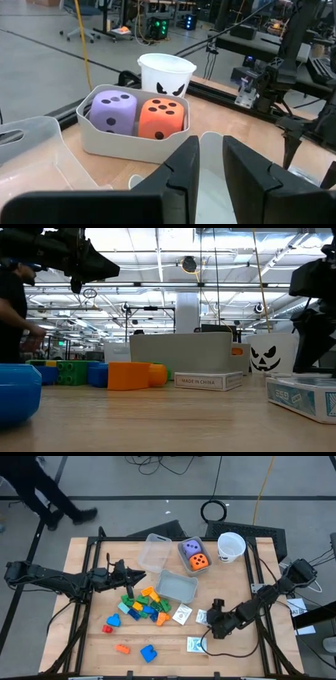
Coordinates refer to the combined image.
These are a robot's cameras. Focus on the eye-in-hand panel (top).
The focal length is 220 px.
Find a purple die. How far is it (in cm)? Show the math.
Location: (113, 111)
Edges: (91, 108), (136, 114)
Apparent size = √((136 − 91)² + (114 − 108)²) = 45 px
Physical size ≈ 8.0 cm
Depth = focal length × physical size / apparent size = 220 × 8.0 / 45 = 39.1 cm
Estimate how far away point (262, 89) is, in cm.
63.5
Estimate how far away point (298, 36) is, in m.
0.55
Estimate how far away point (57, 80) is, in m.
2.35
